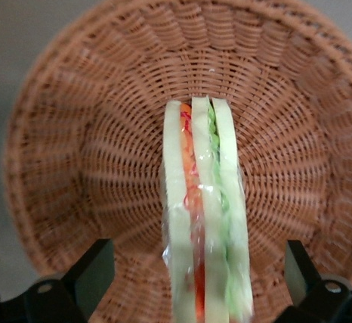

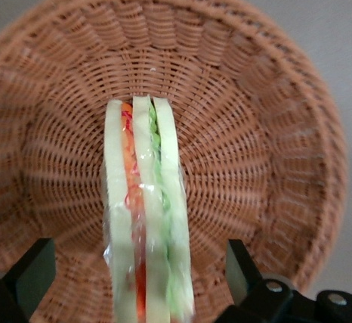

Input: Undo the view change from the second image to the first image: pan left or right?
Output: right
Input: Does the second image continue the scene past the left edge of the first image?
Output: no
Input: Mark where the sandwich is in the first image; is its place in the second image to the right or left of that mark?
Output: left
